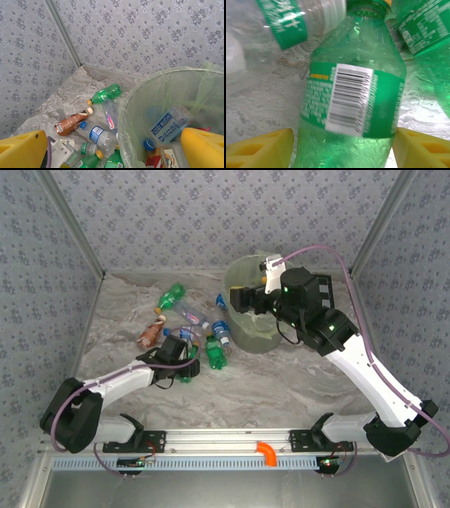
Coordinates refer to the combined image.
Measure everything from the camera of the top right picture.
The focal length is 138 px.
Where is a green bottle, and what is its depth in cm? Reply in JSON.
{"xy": [355, 87], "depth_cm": 6.5}
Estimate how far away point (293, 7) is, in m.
0.074
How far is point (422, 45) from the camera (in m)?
0.103
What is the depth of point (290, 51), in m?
0.114
